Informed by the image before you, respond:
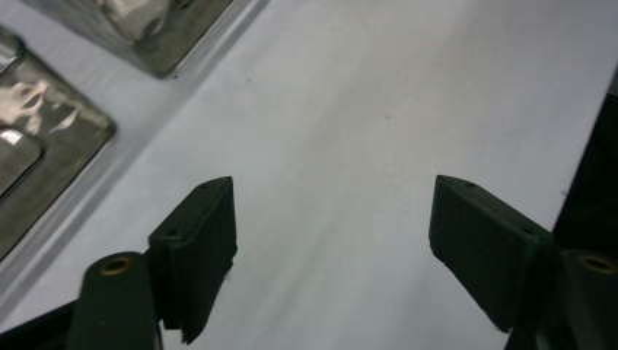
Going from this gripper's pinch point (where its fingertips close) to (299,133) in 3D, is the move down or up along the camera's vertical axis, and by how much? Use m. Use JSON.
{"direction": "up", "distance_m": 0.034}

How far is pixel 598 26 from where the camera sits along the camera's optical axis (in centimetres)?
23.1

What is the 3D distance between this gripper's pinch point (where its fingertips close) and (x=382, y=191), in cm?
8.9

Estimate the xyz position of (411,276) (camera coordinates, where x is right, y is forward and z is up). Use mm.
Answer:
(59, 179, -58)

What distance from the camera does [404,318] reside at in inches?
6.78

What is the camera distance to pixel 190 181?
19.6 centimetres

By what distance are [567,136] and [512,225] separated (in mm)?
186

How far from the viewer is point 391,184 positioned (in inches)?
7.68

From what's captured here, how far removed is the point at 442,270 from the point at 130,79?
238 millimetres

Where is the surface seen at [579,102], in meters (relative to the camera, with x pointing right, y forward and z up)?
(0.184, 0.212, 0.049)

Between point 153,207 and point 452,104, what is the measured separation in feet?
0.67

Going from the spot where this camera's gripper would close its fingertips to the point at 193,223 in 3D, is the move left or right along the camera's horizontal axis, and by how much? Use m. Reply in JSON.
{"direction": "left", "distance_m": 0.037}

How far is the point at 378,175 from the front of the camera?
19.7 cm

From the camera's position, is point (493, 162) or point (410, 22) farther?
point (410, 22)

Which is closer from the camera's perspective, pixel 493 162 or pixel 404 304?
pixel 404 304

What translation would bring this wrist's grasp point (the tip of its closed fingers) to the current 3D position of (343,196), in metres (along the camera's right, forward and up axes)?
(0.011, 0.080, -0.006)

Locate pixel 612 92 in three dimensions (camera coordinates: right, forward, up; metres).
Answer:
(0.208, 0.214, 0.056)

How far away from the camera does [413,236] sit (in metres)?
0.18

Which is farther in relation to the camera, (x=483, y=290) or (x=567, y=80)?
(x=567, y=80)

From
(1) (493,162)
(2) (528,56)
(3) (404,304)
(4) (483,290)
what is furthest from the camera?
(2) (528,56)

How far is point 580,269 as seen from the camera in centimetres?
6.0

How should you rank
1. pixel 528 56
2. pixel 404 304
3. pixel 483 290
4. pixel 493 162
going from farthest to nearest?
pixel 528 56 > pixel 493 162 > pixel 404 304 > pixel 483 290

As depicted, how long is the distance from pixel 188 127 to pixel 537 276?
19.7 cm

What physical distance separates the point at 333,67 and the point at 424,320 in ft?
0.55

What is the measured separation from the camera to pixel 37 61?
14.4 centimetres

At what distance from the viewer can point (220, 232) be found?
0.282 feet

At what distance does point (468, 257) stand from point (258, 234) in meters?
0.13
